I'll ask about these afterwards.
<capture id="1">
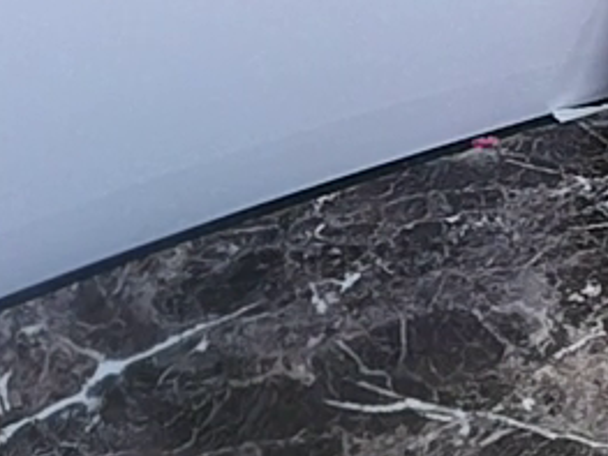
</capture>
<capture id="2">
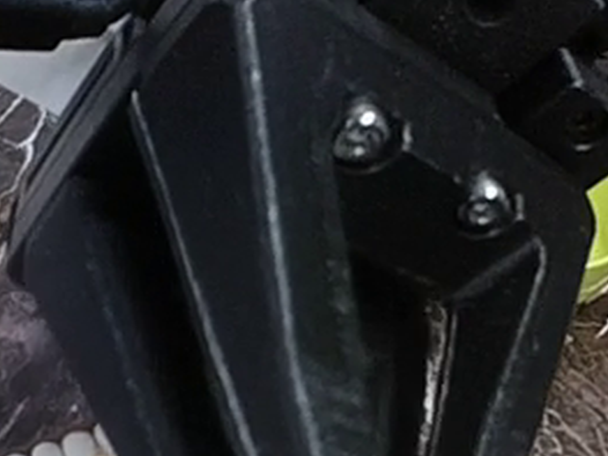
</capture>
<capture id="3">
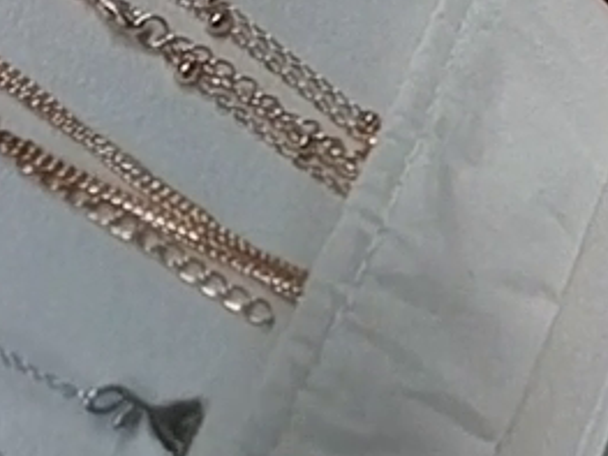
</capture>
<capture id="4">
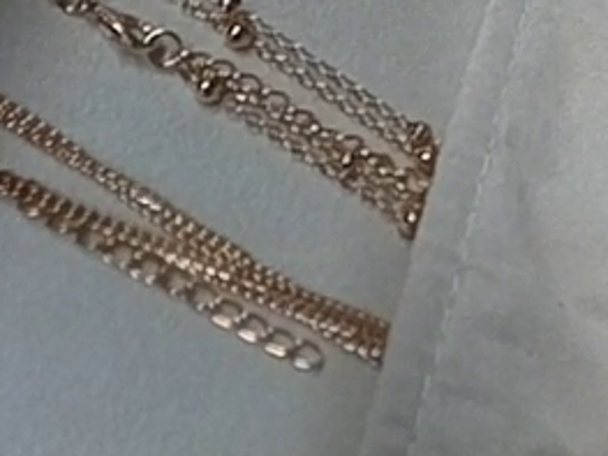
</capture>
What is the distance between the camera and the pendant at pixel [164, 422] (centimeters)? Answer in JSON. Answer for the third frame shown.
{"result_cm": 11.0}
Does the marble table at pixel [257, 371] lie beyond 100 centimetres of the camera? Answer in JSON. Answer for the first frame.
{"result": false}
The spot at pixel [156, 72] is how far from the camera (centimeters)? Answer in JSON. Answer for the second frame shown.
{"result_cm": 8.9}
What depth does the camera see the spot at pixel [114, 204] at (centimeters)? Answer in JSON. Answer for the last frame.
{"result_cm": 9.7}
